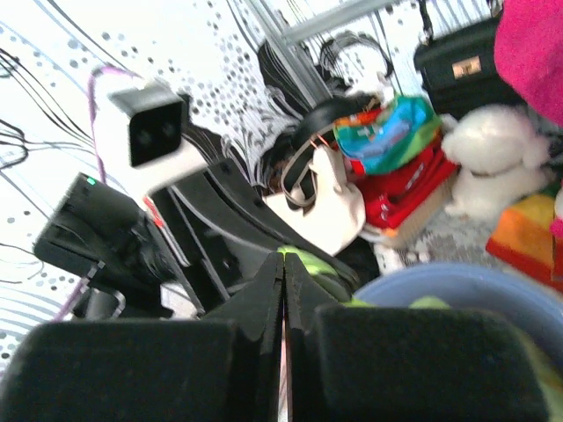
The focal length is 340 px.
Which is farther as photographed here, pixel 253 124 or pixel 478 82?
pixel 253 124

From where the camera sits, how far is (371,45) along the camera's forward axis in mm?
685

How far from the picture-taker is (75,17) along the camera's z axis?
58.6 cm

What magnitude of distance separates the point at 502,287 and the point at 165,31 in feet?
2.344

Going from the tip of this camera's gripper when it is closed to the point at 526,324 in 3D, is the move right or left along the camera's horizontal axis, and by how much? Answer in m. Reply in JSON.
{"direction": "right", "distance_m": 0.200}

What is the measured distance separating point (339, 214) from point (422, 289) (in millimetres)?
324

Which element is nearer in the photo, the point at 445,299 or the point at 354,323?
the point at 354,323

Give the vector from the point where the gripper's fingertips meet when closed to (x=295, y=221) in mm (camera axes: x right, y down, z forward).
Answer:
(29, -4, 656)

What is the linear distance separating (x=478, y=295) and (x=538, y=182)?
0.368 metres

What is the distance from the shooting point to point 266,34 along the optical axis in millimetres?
804

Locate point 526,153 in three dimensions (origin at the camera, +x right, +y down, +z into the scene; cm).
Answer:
(37.7, -9.7, 52.2)

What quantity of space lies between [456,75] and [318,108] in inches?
11.62

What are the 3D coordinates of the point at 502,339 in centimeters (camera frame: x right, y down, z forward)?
(2.1, 1.2, 3.2)

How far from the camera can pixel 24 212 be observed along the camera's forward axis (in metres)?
0.590

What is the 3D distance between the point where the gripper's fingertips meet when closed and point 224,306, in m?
0.064

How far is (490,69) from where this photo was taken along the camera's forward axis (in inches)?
19.31

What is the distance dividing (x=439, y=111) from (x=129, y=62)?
588 mm

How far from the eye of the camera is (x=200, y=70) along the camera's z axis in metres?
0.730

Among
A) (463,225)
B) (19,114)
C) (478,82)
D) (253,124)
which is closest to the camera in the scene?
(478,82)

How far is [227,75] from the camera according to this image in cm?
76.8

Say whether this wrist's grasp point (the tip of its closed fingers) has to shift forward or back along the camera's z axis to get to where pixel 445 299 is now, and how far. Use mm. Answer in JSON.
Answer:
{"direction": "forward", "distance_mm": 190}

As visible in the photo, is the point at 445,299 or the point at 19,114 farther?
the point at 19,114

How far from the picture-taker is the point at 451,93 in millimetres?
568

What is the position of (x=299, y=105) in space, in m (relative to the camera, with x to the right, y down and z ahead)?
(0.044, -0.290, 0.901)

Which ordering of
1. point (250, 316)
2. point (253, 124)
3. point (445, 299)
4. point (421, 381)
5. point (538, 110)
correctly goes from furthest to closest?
point (253, 124), point (538, 110), point (445, 299), point (250, 316), point (421, 381)

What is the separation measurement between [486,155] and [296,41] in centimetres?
48.9

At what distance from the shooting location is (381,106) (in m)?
0.753
